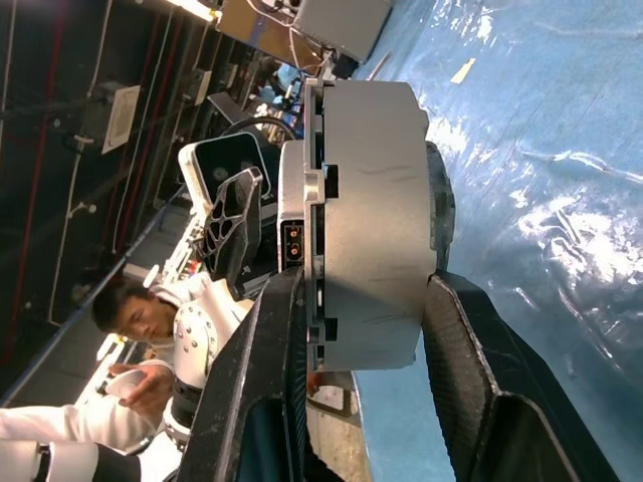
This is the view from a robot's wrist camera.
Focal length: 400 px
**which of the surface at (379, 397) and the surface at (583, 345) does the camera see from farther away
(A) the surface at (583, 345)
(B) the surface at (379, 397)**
(B) the surface at (379, 397)

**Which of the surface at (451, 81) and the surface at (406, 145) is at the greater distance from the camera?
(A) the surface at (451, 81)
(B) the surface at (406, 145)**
(A) the surface at (451, 81)

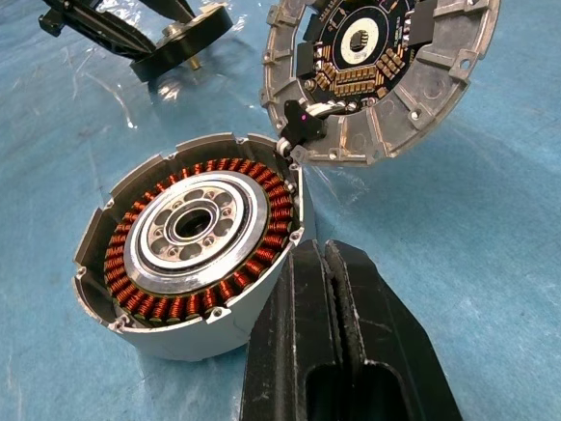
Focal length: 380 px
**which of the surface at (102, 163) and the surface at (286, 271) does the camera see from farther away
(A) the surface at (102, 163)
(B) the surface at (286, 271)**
(A) the surface at (102, 163)

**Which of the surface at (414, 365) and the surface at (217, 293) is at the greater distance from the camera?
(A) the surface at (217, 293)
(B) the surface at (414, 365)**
(A) the surface at (217, 293)

